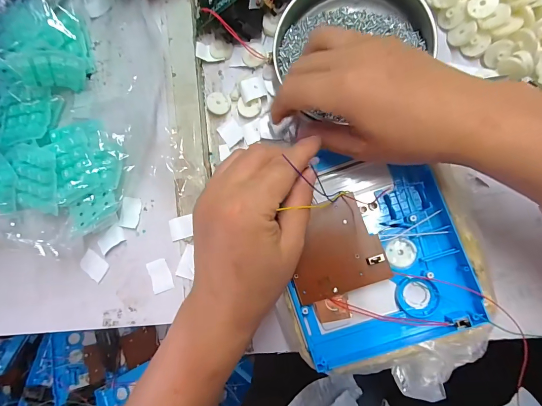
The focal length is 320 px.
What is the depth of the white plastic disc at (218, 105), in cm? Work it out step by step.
Edges: (205, 103), (231, 103)
True span ≈ 2.6 cm
Span in the image = 231 - 205 = 26 px
Distance from the camera = focal length × true span / span in the image = 320 × 2.6 / 26 = 32.0 cm
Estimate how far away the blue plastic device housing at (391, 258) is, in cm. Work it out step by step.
Edges: (327, 151), (327, 373)
True span ≈ 17.5 cm
Span in the image = 373 - 151 = 222 px
Distance from the camera = focal length × true span / span in the image = 320 × 17.5 / 222 = 25.2 cm
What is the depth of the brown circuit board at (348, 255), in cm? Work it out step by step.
Edges: (293, 281), (384, 251)
True span ≈ 7.6 cm
Span in the image = √((384 - 293)² + (281 - 251)²) = 96 px
Distance from the camera = focal length × true span / span in the image = 320 × 7.6 / 96 = 25.3 cm
